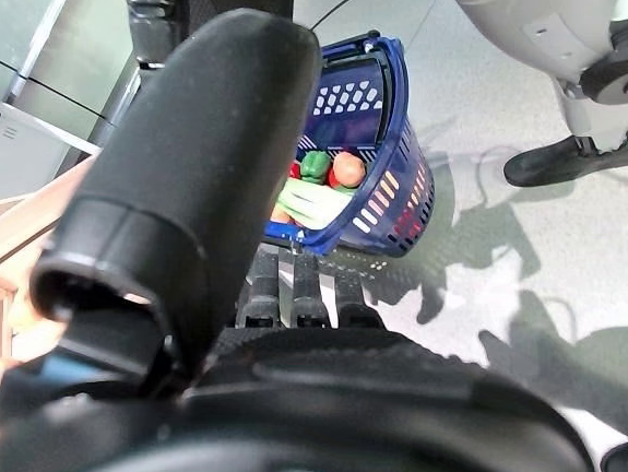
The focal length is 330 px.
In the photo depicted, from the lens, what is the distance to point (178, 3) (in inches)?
5.55

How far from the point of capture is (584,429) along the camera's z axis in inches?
17.72

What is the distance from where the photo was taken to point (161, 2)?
137 mm

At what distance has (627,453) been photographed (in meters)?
0.420

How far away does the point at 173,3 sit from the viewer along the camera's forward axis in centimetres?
14.0

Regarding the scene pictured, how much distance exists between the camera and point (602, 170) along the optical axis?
542mm

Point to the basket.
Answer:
(392, 180)
